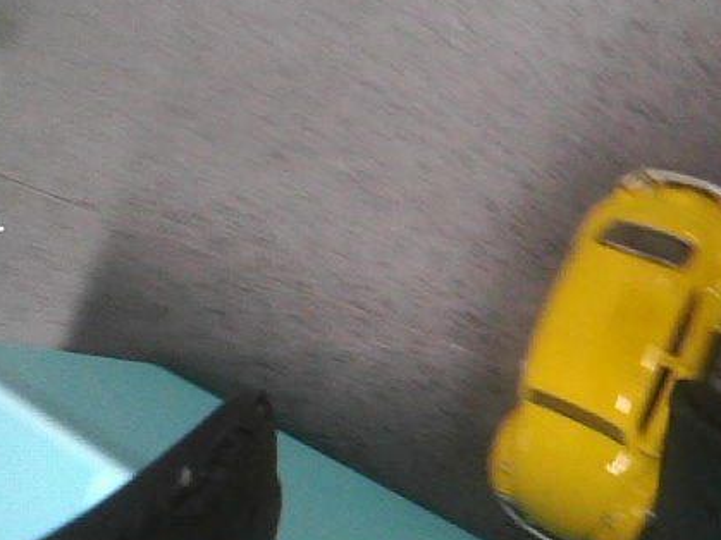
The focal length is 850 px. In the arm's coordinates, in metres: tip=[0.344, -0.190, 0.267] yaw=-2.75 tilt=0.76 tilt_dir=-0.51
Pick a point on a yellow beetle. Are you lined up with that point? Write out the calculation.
Yellow beetle: at (649, 288)
Spot straight below the gripper: (701, 465)
Offset right in the picture ≈ -0.003 m
Offset up in the picture ≈ 0.045 m
Picture right, in the arm's axes = (cos(yaw), sin(yaw)) = (cos(-2.75), sin(-2.75)) = (-0.924, -0.382)
Picture up, in the arm's axes = (-sin(yaw), cos(yaw)) = (0.382, -0.924)
Move = offset right × picture right + offset up × picture up = -0.003 × (-0.924, -0.382) + 0.045 × (0.382, -0.924) = (0.020, -0.040) m
Target = tip + move = (0.344, -0.190) + (0.020, -0.040) = (0.364, -0.230) m
Length of the move = √(0.020² + (-0.040)²) = 0.045 m
Lined up (within 0.02 m)? 0.045 ≥ 0.02, so no
